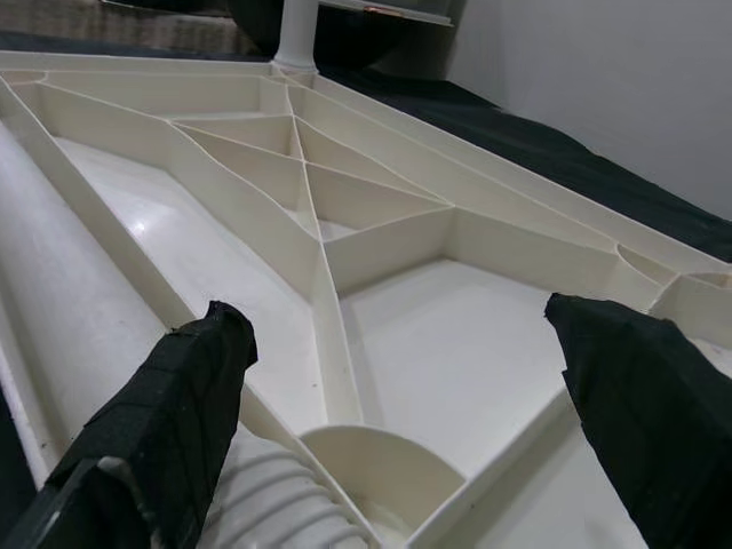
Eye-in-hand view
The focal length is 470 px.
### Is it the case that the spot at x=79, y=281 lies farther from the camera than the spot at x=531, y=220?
no

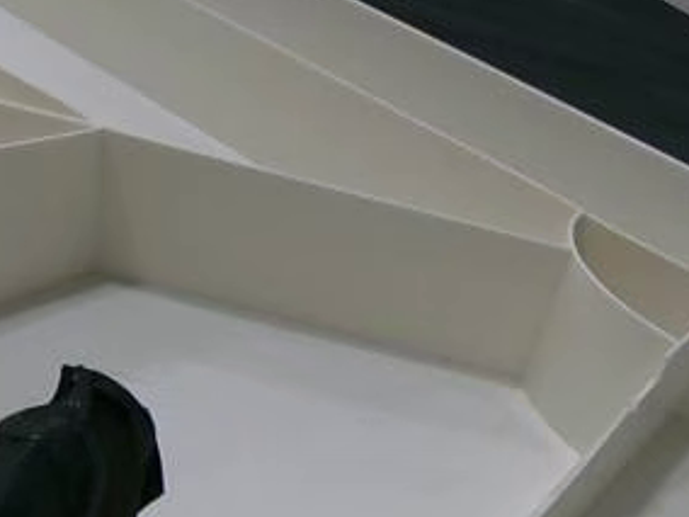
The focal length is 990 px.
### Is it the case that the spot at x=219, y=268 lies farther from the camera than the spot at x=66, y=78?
no

